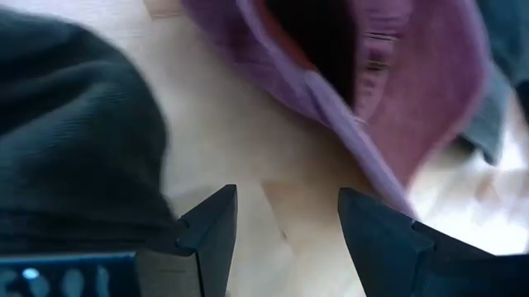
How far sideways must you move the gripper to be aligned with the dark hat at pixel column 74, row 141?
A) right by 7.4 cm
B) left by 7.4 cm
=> B) left by 7.4 cm
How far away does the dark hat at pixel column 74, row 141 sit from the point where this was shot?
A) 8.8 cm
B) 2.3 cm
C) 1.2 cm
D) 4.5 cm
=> A) 8.8 cm
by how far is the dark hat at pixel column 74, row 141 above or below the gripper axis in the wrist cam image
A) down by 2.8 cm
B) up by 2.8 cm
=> B) up by 2.8 cm
